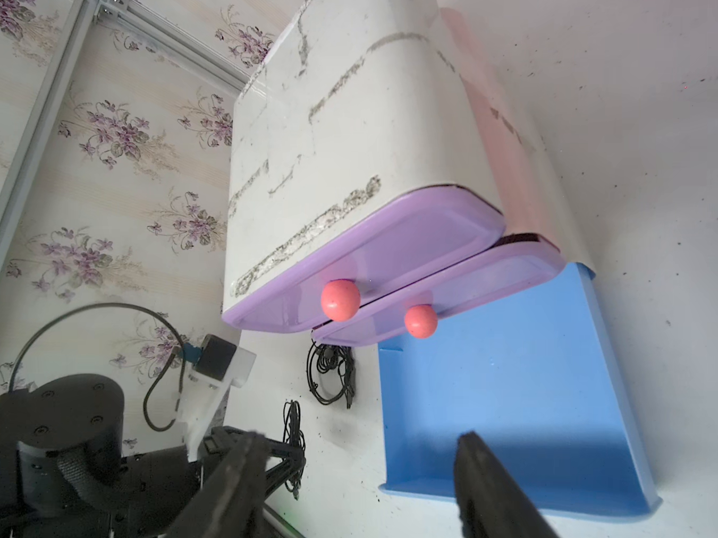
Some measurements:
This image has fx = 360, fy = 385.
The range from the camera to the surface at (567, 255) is 9.4 in.
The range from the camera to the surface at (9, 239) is 20.4 in.
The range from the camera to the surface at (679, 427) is 9.4 in.
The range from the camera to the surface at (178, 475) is 11.2 in.
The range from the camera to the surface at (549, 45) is 14.2 in.
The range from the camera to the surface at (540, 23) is 14.7 in.
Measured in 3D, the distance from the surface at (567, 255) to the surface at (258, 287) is 7.9 in.
